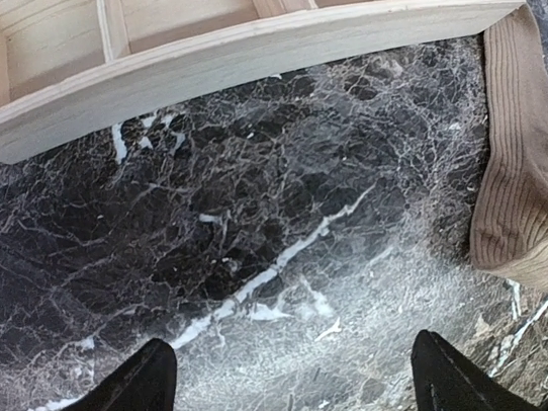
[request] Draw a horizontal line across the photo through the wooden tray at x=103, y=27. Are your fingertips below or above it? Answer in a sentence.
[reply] The fingertips appear below the wooden tray at x=103, y=27 in the photo.
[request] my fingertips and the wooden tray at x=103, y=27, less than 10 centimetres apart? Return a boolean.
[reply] False
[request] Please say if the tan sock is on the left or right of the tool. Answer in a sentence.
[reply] To reach the tan sock, the hand has to go right.
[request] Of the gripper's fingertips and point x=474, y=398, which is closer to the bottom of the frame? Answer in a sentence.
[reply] Point x=474, y=398 is nearer the bottom of the frame than the gripper's fingertips.
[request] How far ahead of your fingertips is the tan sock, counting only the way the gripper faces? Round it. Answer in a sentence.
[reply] Along the tool axis, the tan sock sits beyond the tool tip by 9 centimetres.
